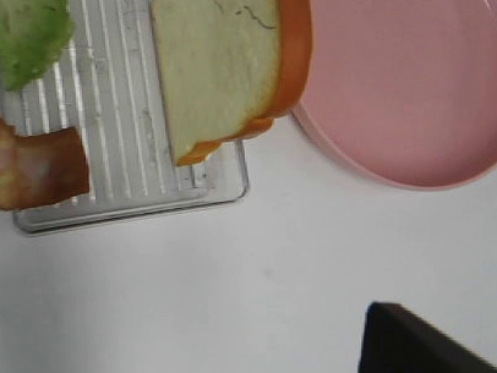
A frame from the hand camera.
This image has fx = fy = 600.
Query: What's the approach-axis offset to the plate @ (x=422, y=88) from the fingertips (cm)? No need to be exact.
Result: 33cm forward.
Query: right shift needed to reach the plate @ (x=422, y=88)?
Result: Yes
